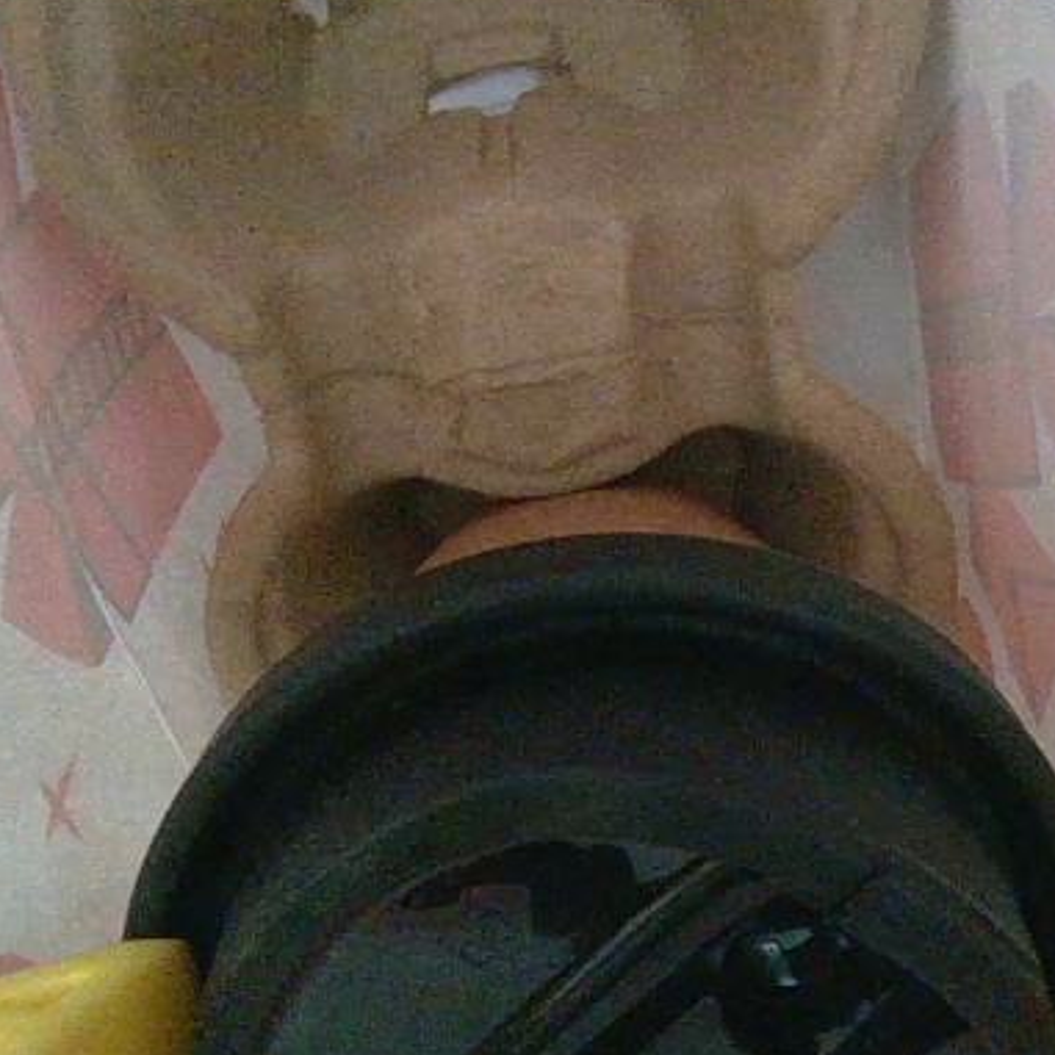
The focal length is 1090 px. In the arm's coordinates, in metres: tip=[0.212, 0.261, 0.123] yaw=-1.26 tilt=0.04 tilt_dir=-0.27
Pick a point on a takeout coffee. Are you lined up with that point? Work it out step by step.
Takeout coffee: pixel (610, 746)
Spot straight below the gripper: (652, 989)
Gap right in the image ≈ -0.003 m
Gap up in the image ≈ 0.028 m
Image right, in the arm's axes = (cos(yaw), sin(yaw)) = (cos(-1.26), sin(-1.26)) = (0.306, -0.952)
Image up, in the arm's axes = (-sin(yaw), cos(yaw)) = (0.952, 0.306)
Move = gap right × image right + gap up × image up = -0.003 × (0.306, -0.952) + 0.028 × (0.952, 0.306) = (0.026, 0.011) m
Goal = tip + move = (0.212, 0.261) + (0.026, 0.011) = (0.238, 0.272) m
Length of the move = √(0.026² + 0.011²) = 0.028 m
Lined up (within 0.02 m)? 0.028 ≥ 0.02, so no
